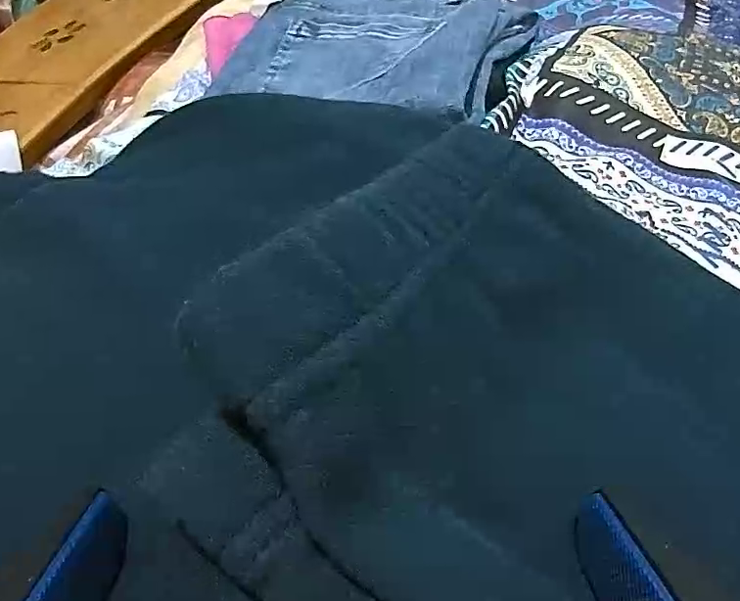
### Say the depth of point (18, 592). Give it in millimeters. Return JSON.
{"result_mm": 67}

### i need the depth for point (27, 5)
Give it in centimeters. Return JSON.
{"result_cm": 140.7}

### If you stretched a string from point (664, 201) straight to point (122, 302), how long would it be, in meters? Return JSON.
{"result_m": 0.253}

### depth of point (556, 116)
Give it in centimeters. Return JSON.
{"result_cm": 31.3}

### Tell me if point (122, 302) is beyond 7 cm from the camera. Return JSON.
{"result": true}

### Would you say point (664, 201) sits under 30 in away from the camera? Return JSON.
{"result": true}

